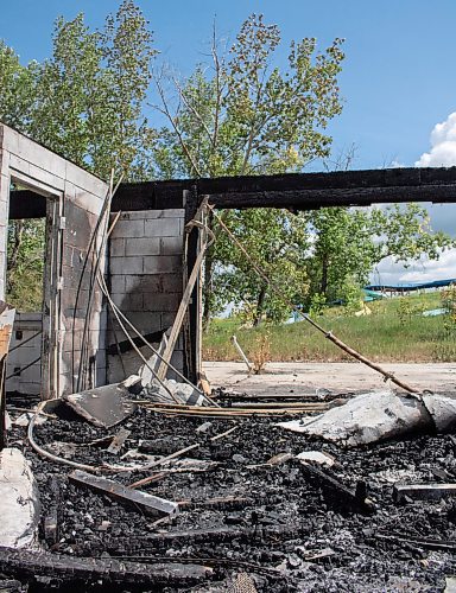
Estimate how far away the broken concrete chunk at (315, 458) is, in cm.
434.8
